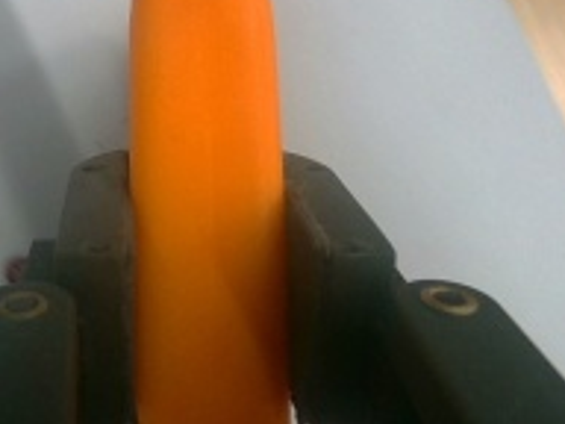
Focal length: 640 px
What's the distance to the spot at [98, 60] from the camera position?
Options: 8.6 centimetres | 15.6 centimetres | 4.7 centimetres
15.6 centimetres
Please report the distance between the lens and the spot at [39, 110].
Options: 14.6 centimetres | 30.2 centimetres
14.6 centimetres
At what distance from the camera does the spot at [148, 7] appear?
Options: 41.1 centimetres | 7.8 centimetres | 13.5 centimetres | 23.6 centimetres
7.8 centimetres
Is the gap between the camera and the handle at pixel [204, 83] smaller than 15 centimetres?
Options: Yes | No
Yes
